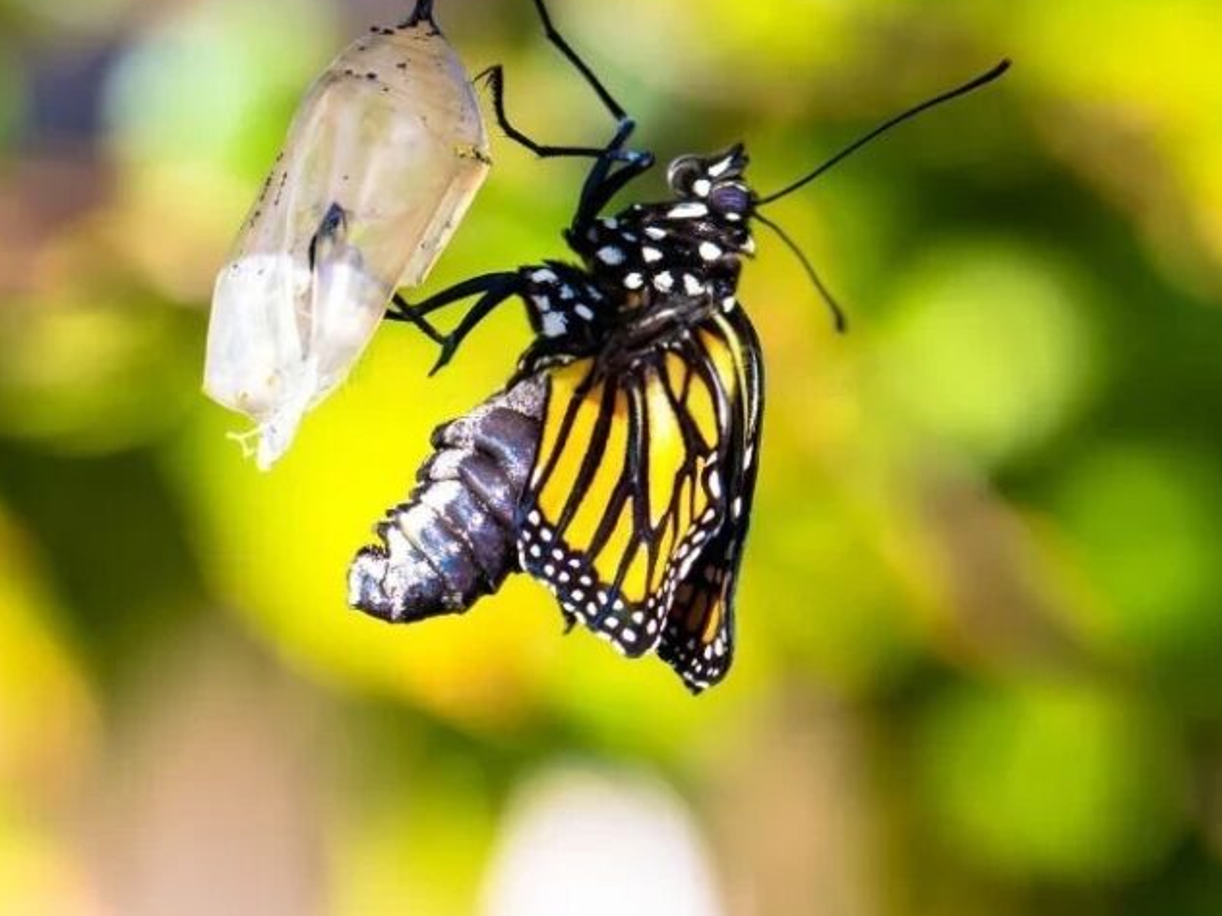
> When you look at this photo, can you tell me which of the two, pixel (x=798, y=643) or the translucent pupal case, is positioned farther away from the camera that took it? Return JSON.
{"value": "pixel (x=798, y=643)"}
> When you look at this photo, can you tell me which of the two, pixel (x=657, y=432) or pixel (x=1205, y=74), is positioned farther away from the camera that took it? Return JSON.
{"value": "pixel (x=1205, y=74)"}
> When you look at this photo, can you tell me which of the two, pixel (x=916, y=41) or the monarch butterfly at (x=605, y=413), is positioned farther away from the camera that took it? Return JSON.
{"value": "pixel (x=916, y=41)"}
> distance from the monarch butterfly at (x=605, y=413) to pixel (x=657, y=432) (m)? Return JSON.
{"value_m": 0.006}
> If I drew a straight line from pixel (x=916, y=41) to the translucent pupal case at (x=343, y=223), how long would it be (m)? Return JSON.
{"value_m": 0.093}
> Length of the straight line joining pixel (x=1205, y=74) and pixel (x=798, y=643) (m)? Return JSON.
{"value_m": 0.055}
